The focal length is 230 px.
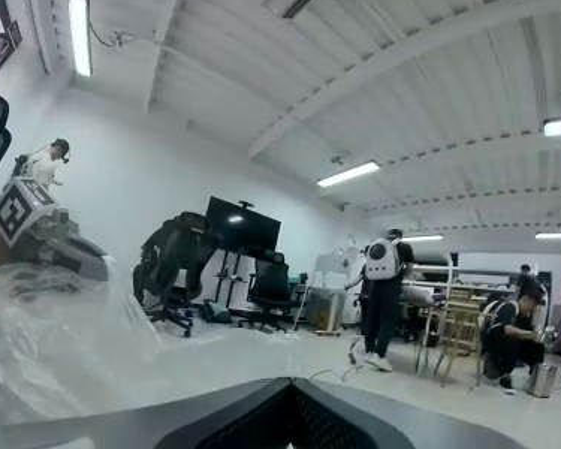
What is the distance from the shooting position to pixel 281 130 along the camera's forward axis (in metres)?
3.235

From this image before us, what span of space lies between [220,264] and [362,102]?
9.724 feet

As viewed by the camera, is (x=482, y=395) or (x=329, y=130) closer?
(x=482, y=395)

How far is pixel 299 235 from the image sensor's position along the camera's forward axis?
4547 millimetres

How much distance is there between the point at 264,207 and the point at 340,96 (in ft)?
7.594

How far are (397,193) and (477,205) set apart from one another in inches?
62.97

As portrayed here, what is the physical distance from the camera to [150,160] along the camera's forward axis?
10.430 ft

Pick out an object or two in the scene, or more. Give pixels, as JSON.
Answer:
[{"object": "bag", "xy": [59, 337]}]

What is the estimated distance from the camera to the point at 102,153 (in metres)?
2.791

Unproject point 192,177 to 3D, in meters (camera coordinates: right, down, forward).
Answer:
(-1.379, -0.768, 3.517)

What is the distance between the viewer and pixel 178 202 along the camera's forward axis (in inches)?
131.41

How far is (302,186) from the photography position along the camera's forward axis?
4790 millimetres

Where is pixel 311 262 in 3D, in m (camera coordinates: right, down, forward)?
(0.655, 0.785, 4.626)

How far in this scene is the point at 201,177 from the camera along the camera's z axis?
3.600 meters

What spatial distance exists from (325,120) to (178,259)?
2.614 metres

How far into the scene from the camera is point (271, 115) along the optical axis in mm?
3245

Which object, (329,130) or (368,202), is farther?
(368,202)

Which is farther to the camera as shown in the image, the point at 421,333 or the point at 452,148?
the point at 421,333
